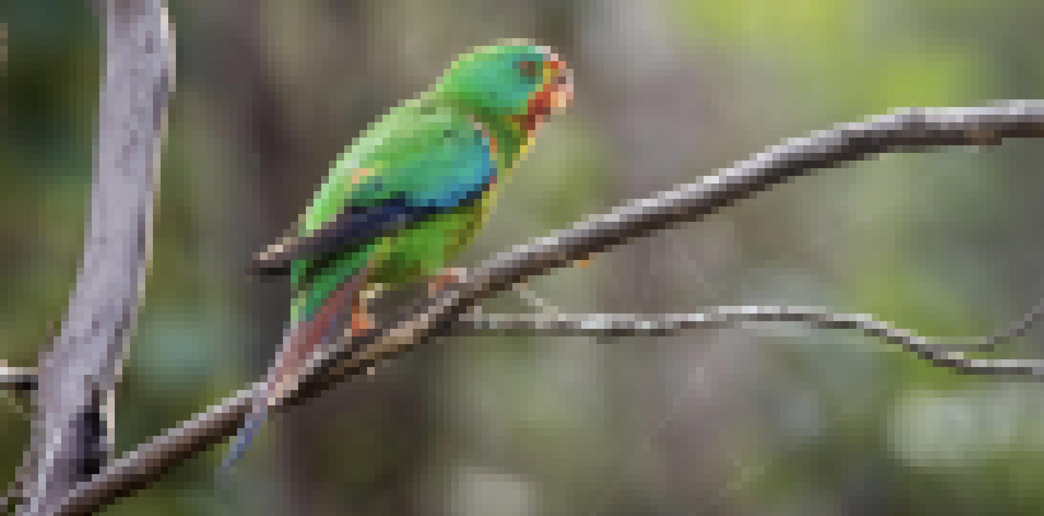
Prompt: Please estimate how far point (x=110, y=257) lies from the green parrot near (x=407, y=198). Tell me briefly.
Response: roughly 0.128m

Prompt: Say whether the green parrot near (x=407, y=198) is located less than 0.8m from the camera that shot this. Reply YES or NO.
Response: YES

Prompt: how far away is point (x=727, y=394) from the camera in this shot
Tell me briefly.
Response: It's 0.797m away.

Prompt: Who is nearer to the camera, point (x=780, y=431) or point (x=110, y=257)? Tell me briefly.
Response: Point (x=110, y=257).

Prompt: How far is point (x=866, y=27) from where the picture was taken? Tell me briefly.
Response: Close to 0.836m.

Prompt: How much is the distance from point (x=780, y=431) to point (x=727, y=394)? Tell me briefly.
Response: Just about 0.035m.

